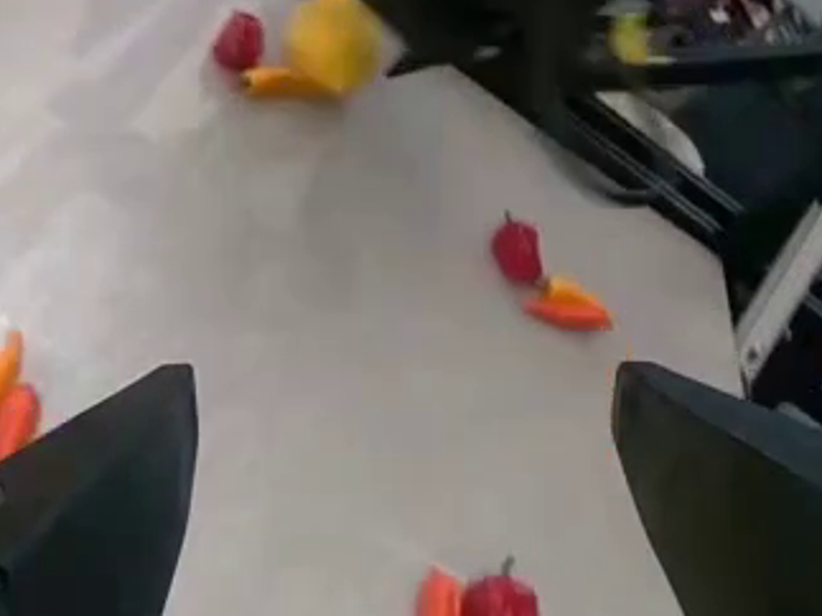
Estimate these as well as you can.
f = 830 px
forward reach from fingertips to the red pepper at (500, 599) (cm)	16
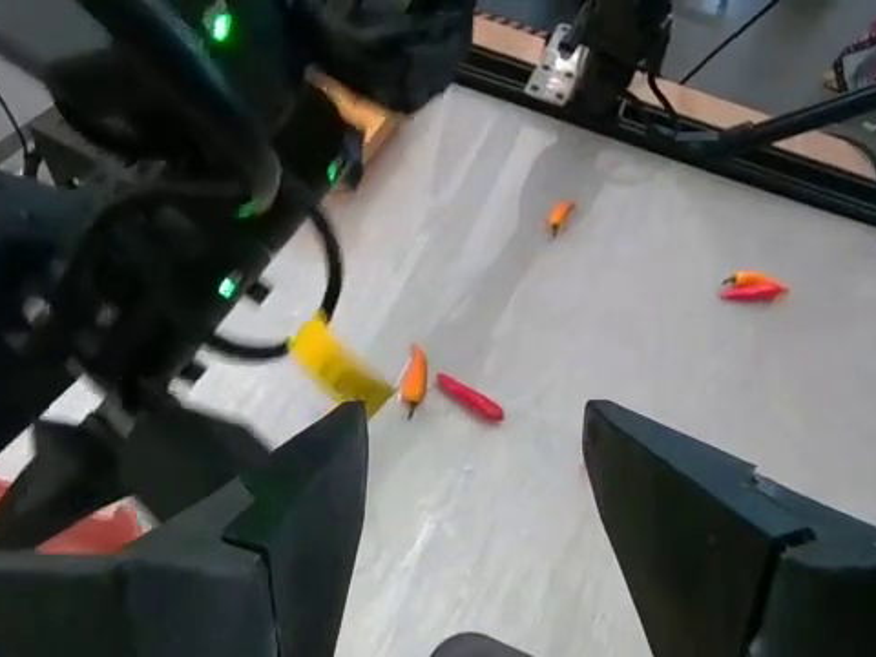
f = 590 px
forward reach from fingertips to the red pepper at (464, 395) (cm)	31
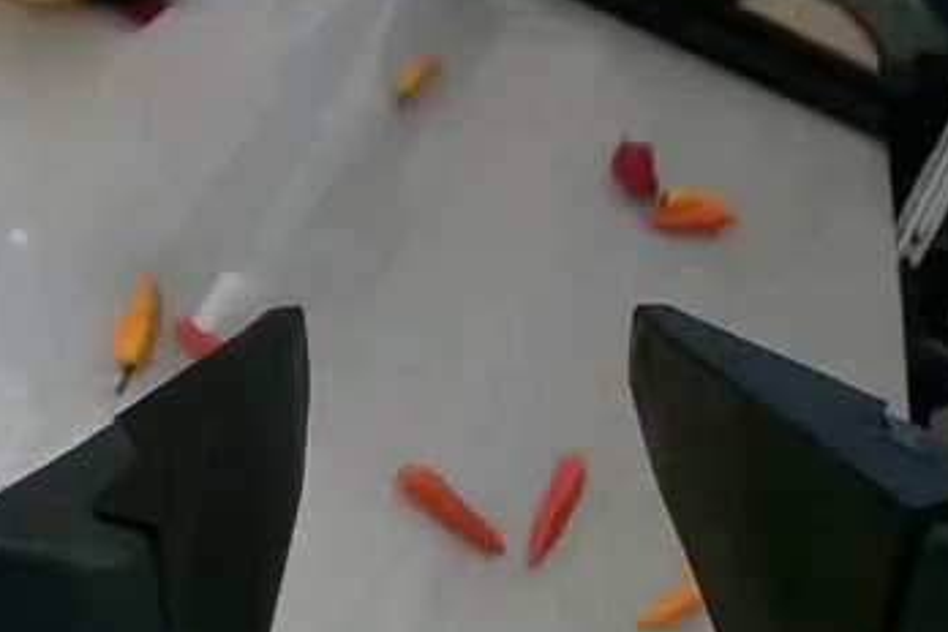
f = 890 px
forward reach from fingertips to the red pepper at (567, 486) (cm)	25
